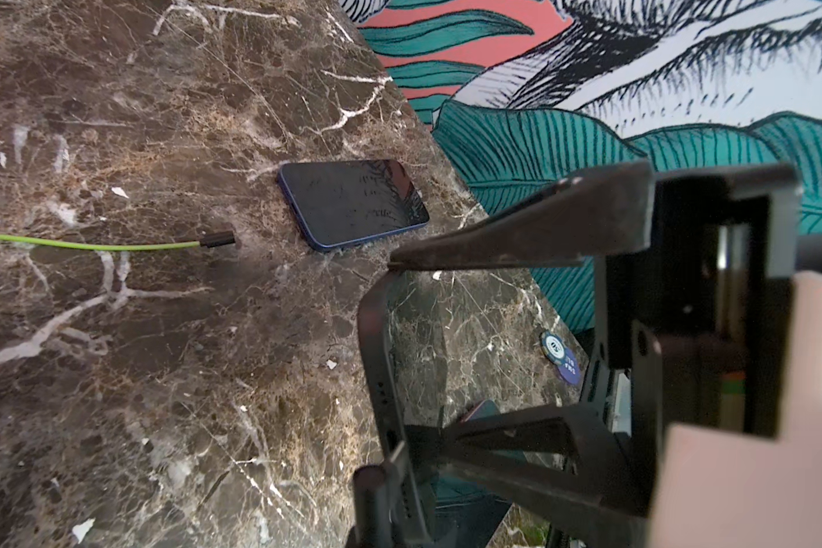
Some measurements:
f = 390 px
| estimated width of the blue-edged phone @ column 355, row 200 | 74 mm. |
